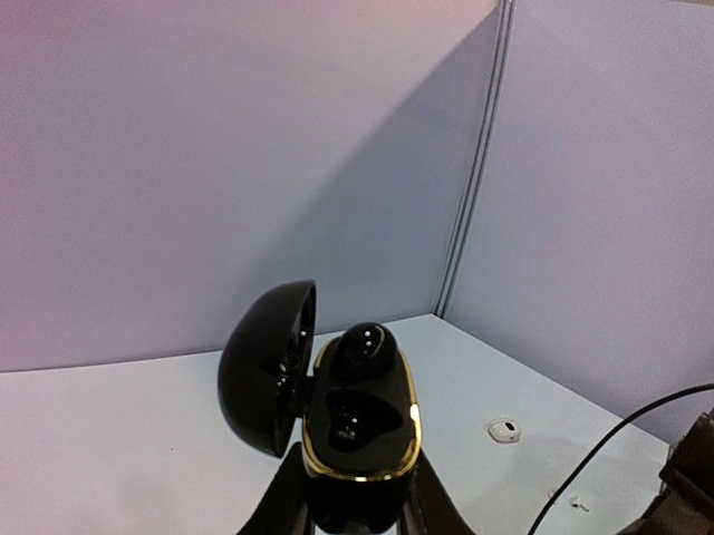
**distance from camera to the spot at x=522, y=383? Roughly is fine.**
approx. 724 millimetres

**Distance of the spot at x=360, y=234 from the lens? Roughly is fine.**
approx. 781 millimetres

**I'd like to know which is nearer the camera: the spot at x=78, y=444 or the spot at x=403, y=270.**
the spot at x=78, y=444

